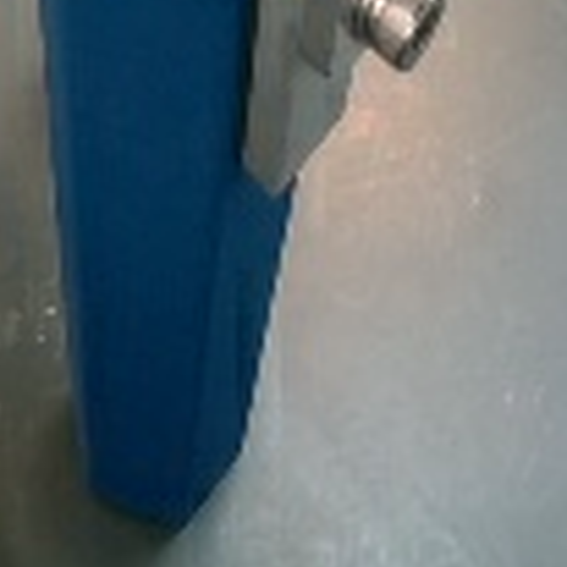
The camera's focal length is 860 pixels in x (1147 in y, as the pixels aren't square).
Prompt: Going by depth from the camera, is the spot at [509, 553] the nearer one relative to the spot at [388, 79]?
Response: yes

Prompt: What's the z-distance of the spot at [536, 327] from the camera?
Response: about 27.6cm

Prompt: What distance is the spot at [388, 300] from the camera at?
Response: about 27.3cm

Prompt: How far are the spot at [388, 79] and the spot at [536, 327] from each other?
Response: about 8.1cm

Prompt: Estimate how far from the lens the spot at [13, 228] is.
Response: about 26.6cm

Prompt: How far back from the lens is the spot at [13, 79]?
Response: about 29.0cm

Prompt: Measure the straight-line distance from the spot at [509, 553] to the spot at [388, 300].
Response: about 6.3cm

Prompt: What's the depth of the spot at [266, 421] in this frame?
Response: about 25.2cm

